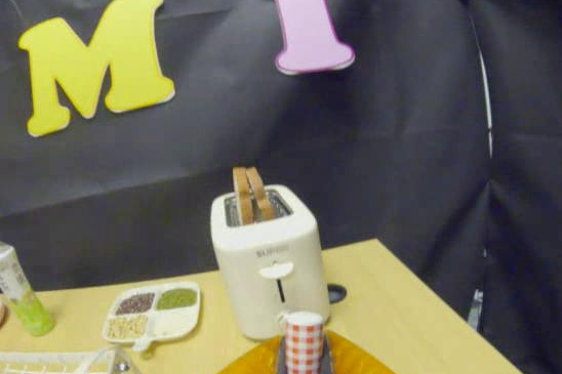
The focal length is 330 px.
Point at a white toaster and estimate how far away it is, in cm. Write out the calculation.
Pixel: (270, 249)
Opposite edges: (220, 271), (320, 251)
Apparent size = sqrt((320 - 220)^2 + (271 - 251)^2) = 102 px
Real size: about 11.1 cm
Distance from the camera = focal length * real size / apparent size = 330 * 11.1 / 102 = 35.9 cm
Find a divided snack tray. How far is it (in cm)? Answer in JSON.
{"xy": [156, 308], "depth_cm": 45.8}
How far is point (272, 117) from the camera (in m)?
0.625
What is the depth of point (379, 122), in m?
0.672
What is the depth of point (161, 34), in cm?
52.6
